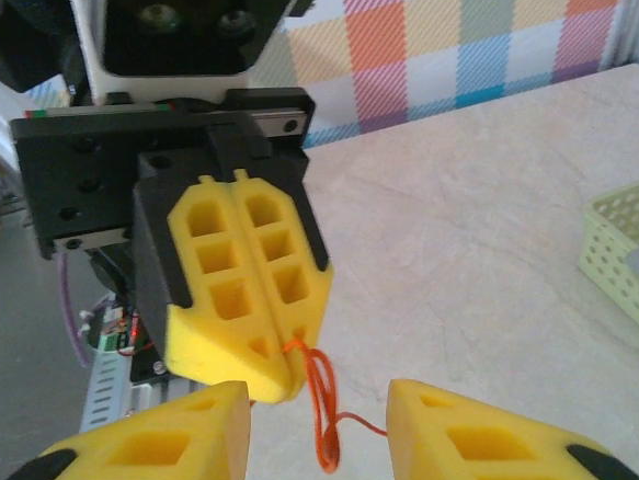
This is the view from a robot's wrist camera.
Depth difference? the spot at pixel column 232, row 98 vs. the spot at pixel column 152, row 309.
Approximately 0.023 m.
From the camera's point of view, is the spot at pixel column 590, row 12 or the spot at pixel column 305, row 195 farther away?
The spot at pixel column 590, row 12.
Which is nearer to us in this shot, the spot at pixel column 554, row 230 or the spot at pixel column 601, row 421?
The spot at pixel column 601, row 421.
